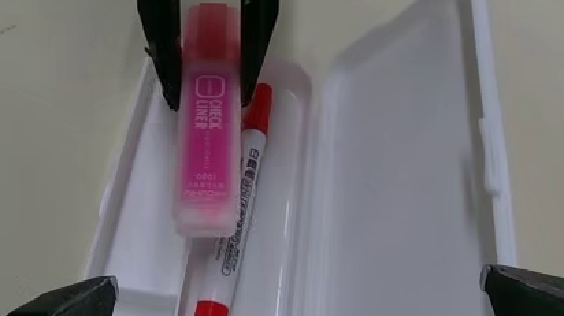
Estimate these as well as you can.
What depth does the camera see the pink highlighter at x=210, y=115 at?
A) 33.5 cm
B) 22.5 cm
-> B
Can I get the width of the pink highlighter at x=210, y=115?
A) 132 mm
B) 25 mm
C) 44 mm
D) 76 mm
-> B
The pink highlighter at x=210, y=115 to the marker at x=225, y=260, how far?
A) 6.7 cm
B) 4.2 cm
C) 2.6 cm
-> A
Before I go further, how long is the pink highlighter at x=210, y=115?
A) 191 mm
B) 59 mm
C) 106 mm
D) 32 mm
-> C
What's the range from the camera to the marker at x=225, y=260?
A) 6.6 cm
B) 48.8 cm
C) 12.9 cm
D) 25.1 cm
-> D
